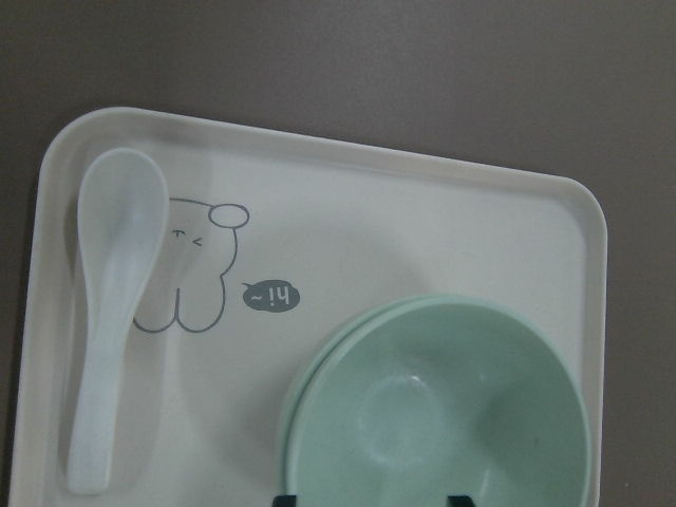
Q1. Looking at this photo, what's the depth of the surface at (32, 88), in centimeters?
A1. Maybe 21.6 cm.

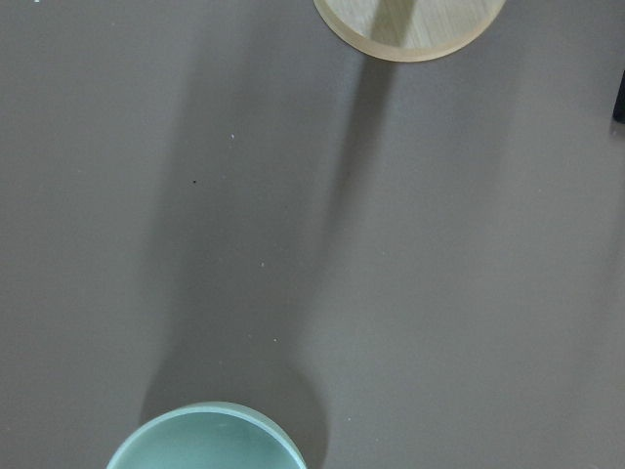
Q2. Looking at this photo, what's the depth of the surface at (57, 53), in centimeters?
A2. Maybe 32.8 cm.

